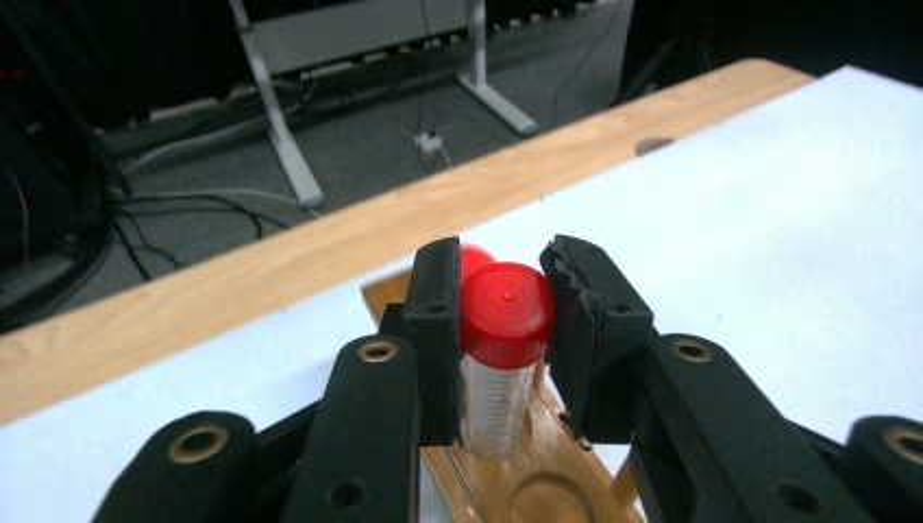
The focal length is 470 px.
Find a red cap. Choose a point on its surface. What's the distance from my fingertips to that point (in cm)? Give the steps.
Where the fingertips would meet: at (501, 293), depth ≈ 11.4 cm
Red cap: at (508, 310), depth ≈ 8.9 cm
Forward = object depth − fingertip depth = 8.9 − 11.4 = -2.5 cm
Right of the fingertips ≈ -0.1 cm
Down from the fingertips ≈ 0.2 cm
Straight-line distance = √(forward² + right² + down²) = √((-2.5)² + (-0.1)² + 0.2²) = 2.5 cm
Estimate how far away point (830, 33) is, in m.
1.02
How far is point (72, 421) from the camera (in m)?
0.25
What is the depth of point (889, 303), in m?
0.28
